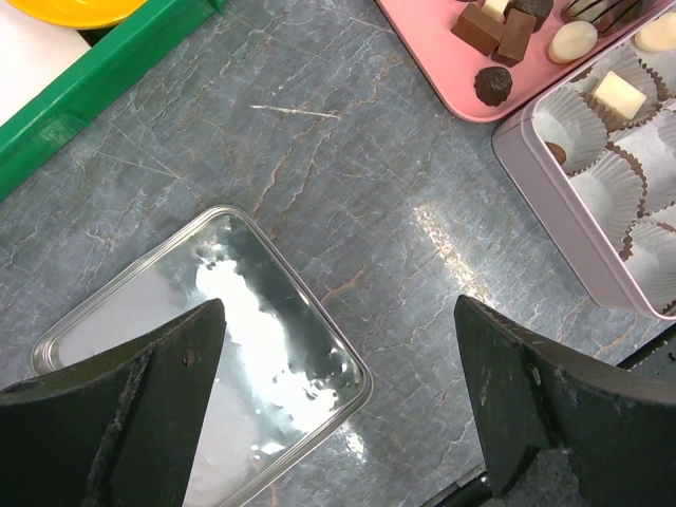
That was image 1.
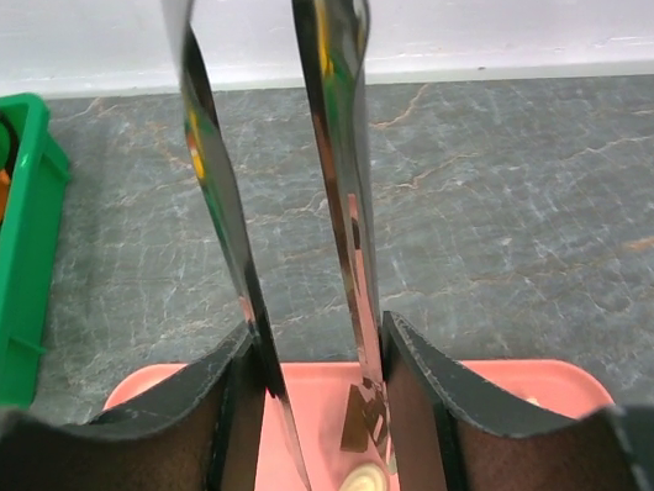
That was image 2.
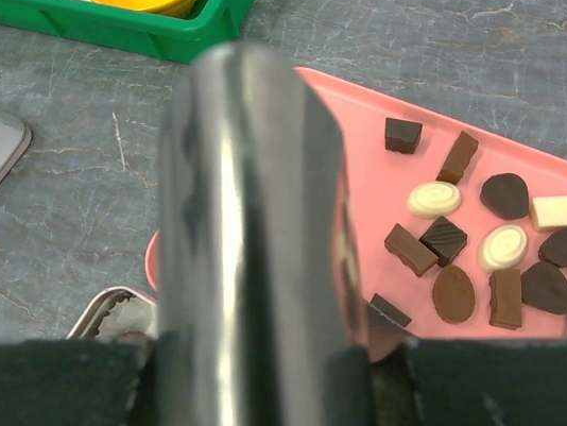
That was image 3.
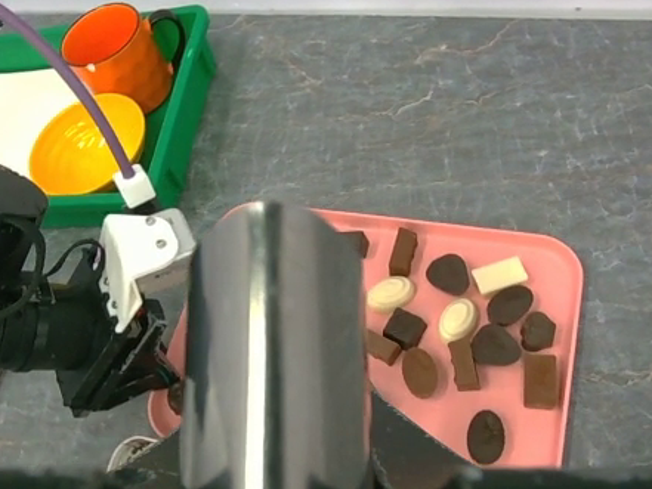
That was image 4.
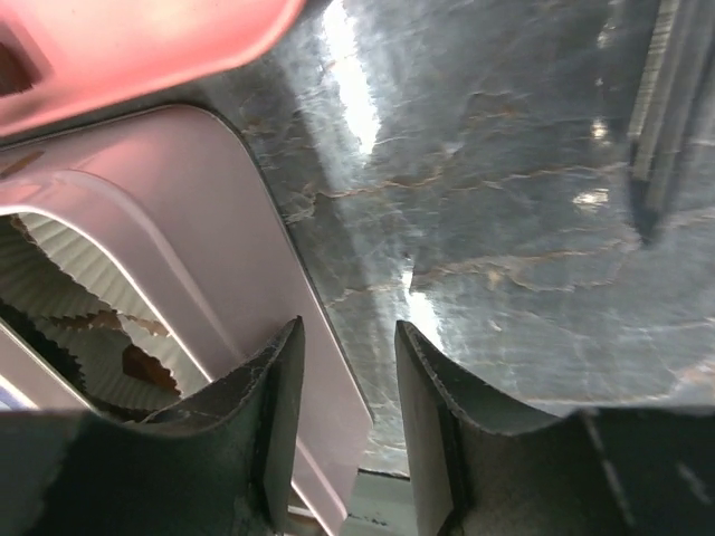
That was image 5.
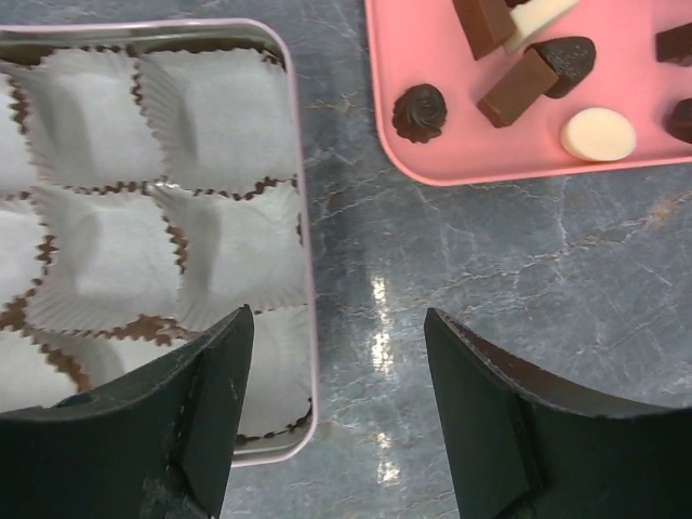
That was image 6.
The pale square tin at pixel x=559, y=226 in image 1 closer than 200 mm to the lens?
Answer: No.
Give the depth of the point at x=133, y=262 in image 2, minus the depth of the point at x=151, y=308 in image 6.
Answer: 158 mm.
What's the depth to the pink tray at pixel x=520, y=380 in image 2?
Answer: About 288 mm.
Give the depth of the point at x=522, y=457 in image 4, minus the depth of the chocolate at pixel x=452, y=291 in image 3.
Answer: 122 mm.
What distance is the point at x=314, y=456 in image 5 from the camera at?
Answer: About 163 mm.
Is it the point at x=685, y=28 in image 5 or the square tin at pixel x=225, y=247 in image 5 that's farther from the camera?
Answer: The square tin at pixel x=225, y=247 in image 5.
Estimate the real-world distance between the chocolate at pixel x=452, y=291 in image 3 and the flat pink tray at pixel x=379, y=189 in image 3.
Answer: About 91 mm.
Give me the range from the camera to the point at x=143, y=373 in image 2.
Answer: About 308 mm.
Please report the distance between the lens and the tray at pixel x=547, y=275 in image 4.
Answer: About 440 mm.
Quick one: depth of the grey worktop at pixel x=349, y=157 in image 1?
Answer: About 317 mm.
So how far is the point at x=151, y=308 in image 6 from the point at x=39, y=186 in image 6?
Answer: About 75 mm.
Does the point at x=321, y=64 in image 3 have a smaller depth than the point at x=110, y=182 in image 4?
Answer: Yes.
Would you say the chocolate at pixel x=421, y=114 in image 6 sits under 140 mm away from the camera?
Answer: No.
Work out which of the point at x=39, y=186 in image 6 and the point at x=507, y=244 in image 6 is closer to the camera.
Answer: The point at x=39, y=186 in image 6.
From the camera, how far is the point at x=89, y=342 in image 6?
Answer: About 202 mm.
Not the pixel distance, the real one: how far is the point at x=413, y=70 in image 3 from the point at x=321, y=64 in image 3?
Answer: About 81 mm.
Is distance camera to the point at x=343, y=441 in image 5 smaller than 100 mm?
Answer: No.
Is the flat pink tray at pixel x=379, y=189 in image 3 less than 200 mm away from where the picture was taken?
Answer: No.
